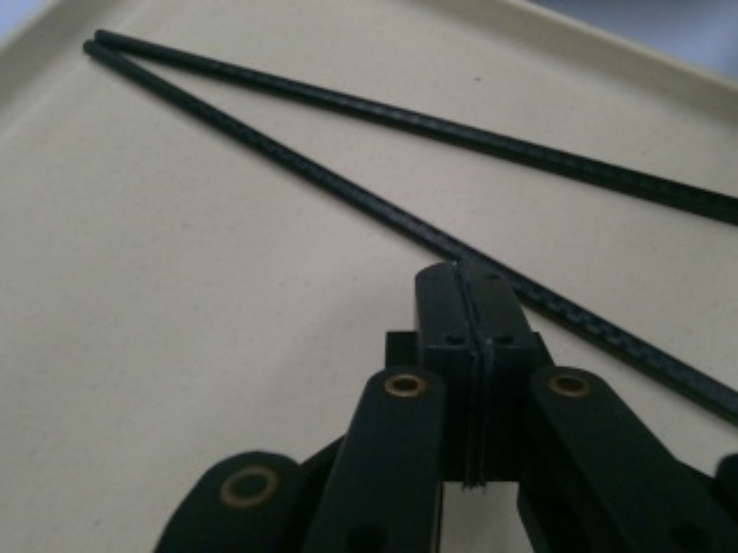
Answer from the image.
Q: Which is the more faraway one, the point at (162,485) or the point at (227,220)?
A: the point at (227,220)
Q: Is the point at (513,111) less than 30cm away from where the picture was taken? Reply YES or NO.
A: YES
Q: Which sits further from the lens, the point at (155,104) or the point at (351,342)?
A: the point at (155,104)
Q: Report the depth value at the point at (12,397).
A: approximately 10.9cm
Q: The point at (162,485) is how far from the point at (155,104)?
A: approximately 9.6cm
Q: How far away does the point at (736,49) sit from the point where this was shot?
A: approximately 14.9cm
